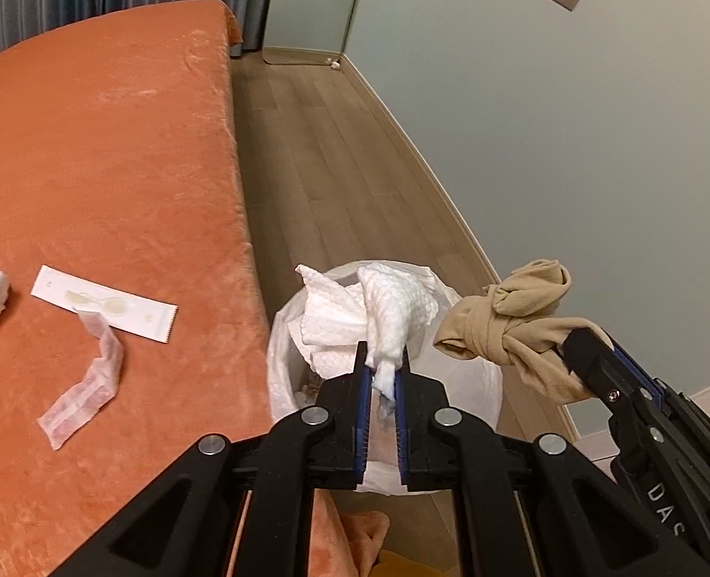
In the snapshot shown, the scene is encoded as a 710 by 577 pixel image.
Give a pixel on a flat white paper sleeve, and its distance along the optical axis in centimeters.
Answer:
[107,304], 30.6 centimeters

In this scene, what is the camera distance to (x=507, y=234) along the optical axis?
99.0 cm

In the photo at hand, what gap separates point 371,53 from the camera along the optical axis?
4.717 ft

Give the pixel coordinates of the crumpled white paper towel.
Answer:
(381, 307)

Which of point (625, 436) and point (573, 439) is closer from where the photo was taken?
point (625, 436)

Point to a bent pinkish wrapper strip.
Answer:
[87, 381]

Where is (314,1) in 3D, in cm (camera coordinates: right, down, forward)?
(-26.9, -159.5, 138.4)

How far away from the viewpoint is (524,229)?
922mm

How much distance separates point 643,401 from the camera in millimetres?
80

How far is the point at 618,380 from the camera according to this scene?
0.322ft

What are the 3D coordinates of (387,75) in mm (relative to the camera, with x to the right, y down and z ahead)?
(139, -1001, 1365)

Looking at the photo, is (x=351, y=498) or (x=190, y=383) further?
(x=351, y=498)

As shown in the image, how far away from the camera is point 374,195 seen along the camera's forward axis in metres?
1.211

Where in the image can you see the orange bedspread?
(96, 148)

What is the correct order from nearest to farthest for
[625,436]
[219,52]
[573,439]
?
1. [625,436]
2. [219,52]
3. [573,439]

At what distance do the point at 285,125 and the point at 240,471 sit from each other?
4.777ft

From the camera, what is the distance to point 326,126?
136.8 cm

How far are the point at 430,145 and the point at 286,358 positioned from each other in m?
1.177

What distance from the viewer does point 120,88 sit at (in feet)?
1.610

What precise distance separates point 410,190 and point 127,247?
3.648 ft

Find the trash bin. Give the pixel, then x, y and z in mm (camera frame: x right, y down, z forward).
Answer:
(476, 389), at (140, 120, 364)

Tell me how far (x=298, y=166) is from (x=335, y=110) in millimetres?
487
